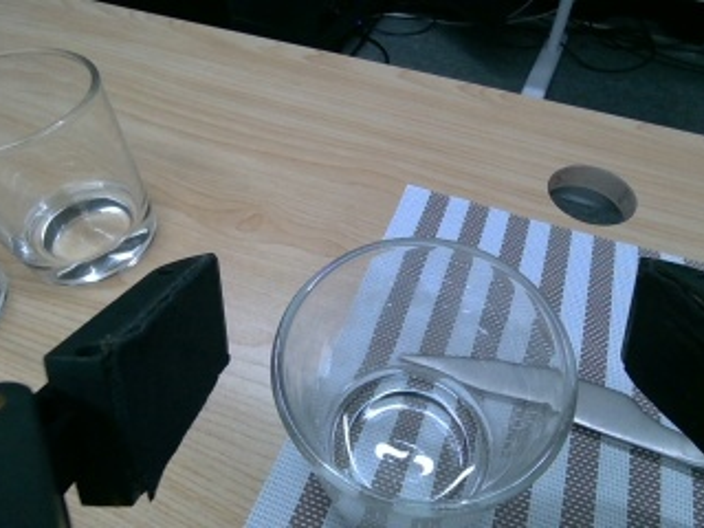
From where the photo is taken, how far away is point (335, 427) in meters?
0.19

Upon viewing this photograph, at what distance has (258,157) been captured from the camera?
11.57 inches

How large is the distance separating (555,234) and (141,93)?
0.29 metres

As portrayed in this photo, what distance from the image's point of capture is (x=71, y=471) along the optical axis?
63 millimetres

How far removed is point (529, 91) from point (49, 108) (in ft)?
4.62

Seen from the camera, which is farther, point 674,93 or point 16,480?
point 674,93

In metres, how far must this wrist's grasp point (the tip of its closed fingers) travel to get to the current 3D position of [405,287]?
0.04

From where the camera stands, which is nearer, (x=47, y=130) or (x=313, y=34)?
(x=47, y=130)

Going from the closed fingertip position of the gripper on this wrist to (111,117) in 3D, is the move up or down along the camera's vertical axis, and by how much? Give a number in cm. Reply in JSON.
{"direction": "up", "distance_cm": 6.8}

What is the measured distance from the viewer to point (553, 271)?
0.764ft

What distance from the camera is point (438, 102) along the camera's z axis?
324 mm

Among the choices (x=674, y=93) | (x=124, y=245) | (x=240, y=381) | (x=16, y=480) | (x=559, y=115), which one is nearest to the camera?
(x=16, y=480)

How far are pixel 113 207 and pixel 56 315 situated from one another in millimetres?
58

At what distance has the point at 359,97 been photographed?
0.33 m

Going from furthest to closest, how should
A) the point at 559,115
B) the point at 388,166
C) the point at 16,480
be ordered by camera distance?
the point at 559,115 → the point at 388,166 → the point at 16,480

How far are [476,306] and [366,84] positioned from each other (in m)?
0.24

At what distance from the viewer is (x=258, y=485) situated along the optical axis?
179mm

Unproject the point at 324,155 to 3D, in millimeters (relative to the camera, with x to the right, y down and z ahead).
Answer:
(-16, -67, 294)

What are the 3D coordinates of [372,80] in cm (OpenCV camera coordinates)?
(1.6, -13.2, 34.3)

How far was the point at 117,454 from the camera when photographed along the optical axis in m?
0.07

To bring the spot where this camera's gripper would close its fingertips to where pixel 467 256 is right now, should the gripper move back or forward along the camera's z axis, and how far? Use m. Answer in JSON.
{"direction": "forward", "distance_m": 0.023}

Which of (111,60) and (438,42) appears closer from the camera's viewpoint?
(111,60)

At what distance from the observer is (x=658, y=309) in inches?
3.07

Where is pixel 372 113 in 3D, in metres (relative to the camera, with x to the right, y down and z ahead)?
(0.015, -0.101, 0.319)

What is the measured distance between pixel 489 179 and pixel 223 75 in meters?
0.21

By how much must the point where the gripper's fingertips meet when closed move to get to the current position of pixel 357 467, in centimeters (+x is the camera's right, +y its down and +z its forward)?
(-1.4, 7.0, 6.9)

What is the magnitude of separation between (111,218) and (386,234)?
0.13 m
